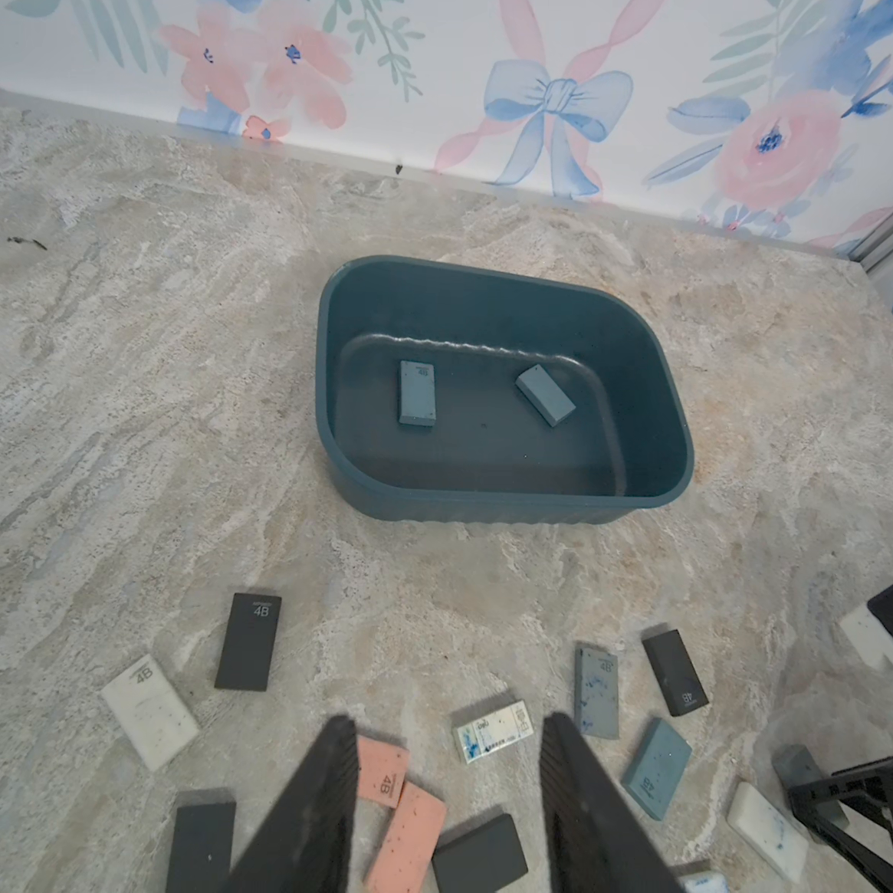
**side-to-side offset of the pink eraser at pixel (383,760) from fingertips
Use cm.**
3.5 cm left.

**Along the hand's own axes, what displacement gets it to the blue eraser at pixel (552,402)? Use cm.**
7.6 cm right, then 6.6 cm down, then 30.1 cm forward.

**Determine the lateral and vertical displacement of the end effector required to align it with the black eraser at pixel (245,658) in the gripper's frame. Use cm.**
10.6 cm left, then 12.4 cm down.

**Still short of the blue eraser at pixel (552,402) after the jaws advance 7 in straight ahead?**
Yes.

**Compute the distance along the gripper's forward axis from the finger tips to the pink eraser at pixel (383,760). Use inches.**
4.0 in.

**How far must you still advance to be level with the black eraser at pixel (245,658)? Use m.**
0.127 m.

